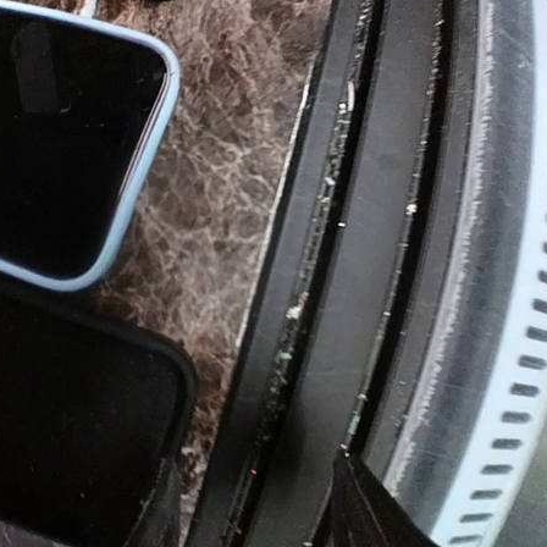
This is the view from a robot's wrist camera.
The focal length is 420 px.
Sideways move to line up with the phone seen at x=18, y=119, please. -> left: 6.6cm
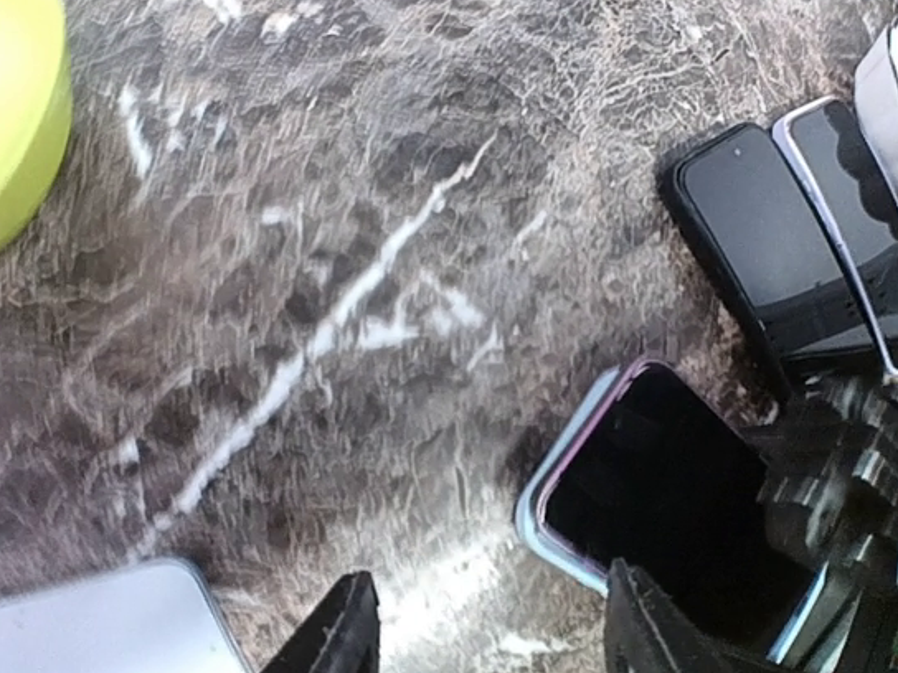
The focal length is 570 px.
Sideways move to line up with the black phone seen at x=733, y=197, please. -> right: 10.6cm
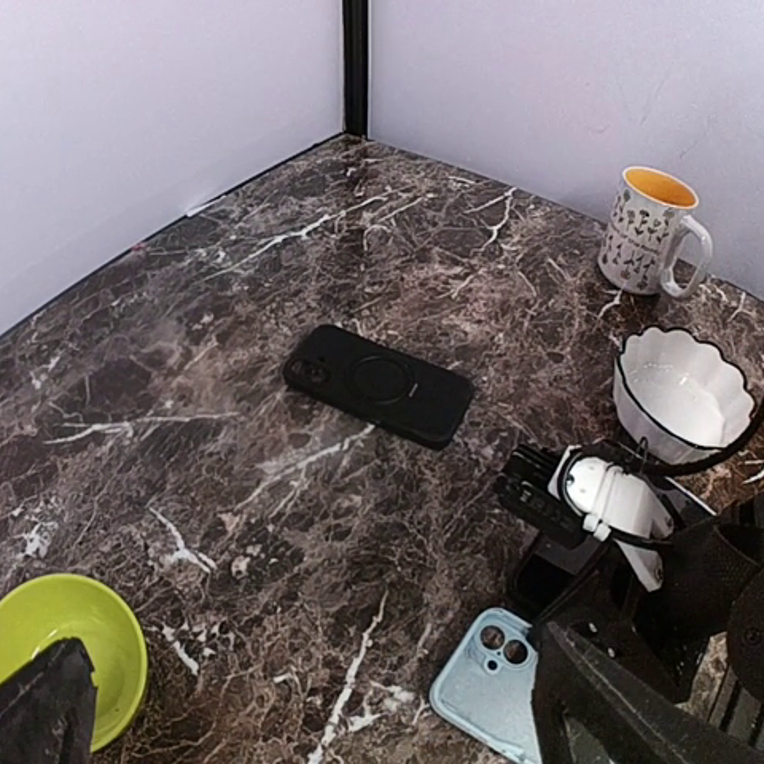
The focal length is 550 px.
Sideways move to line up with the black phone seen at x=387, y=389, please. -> right: 6.4cm
